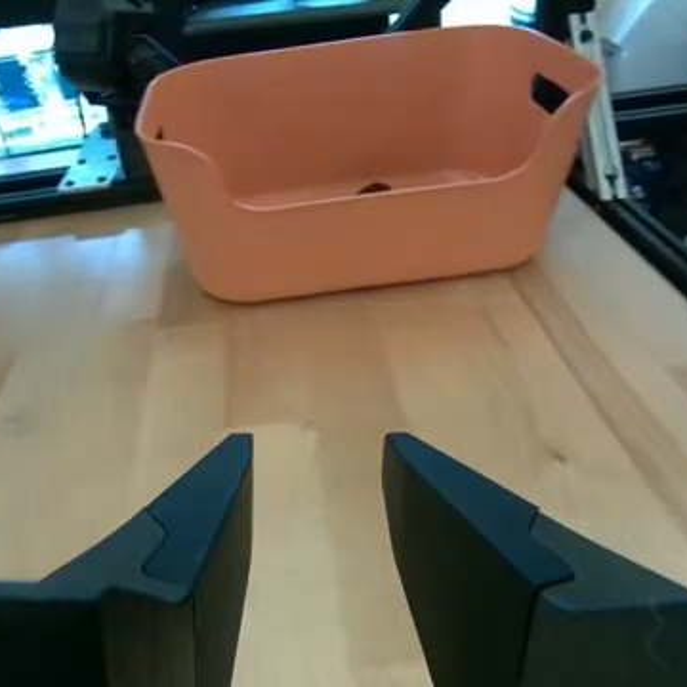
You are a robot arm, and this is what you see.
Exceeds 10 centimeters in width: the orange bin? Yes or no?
Yes.
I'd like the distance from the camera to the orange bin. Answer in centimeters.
Around 51.6 centimeters.
